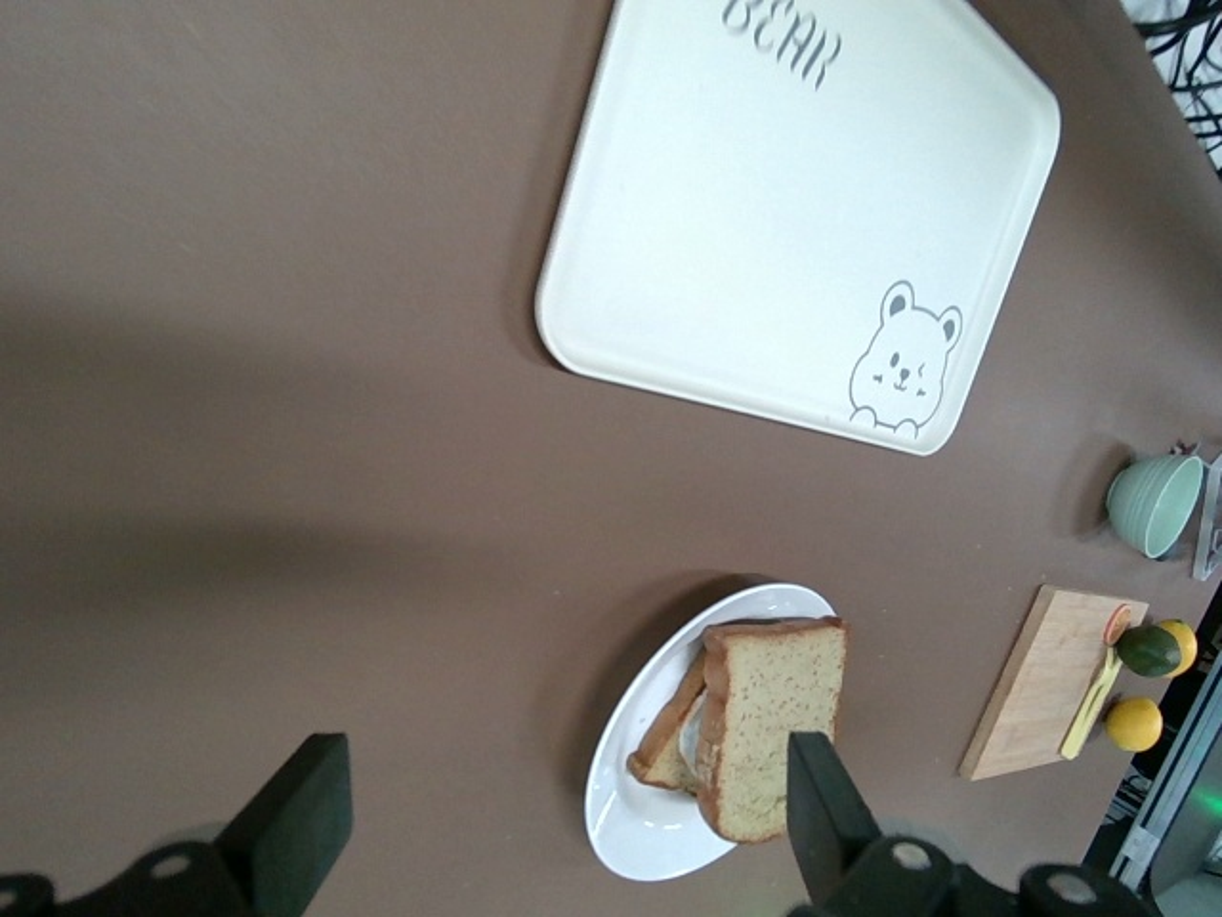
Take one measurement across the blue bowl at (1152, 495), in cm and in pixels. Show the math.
Real size ≈ 10.5 cm
Opposite edges: (1127, 542), (1176, 456)
Size in pixels = √((1176 - 1127)² + (542 - 456)²) = 99 px
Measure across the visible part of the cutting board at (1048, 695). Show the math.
Real size ≈ 23.6 cm
Opposite edges: (1014, 770), (1095, 595)
Size in pixels = √((1095 - 1014)² + (770 - 595)²) = 193 px
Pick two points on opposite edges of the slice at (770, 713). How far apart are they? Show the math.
Real size ≈ 14.0 cm
Opposite edges: (764, 839), (776, 623)
Size in pixels = √((776 - 764)² + (839 - 623)²) = 216 px
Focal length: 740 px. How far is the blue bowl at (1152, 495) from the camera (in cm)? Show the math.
Distance = focal length × real size / size in pixels = 740 × 10.5 / 99 = 78.5 cm
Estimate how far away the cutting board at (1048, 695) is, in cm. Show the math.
Distance = focal length × real size / size in pixels = 740 × 23.6 / 193 = 90.5 cm
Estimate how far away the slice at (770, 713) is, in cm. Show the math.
Distance = focal length × real size / size in pixels = 740 × 14.0 / 216 = 48.0 cm
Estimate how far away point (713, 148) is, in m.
0.370
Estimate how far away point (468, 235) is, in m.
0.314
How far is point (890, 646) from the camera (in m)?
0.643
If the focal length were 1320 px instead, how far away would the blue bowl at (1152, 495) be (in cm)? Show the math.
Distance = focal length × real size / size in pixels = 1320 × 10.5 / 99 = 140.0 cm
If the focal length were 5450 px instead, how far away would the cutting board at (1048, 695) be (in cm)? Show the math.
Distance = focal length × real size / size in pixels = 5450 × 23.6 / 193 = 666.4 cm
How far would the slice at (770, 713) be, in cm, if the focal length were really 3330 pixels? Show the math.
Distance = focal length × real size / size in pixels = 3330 × 14.0 / 216 = 215.8 cm
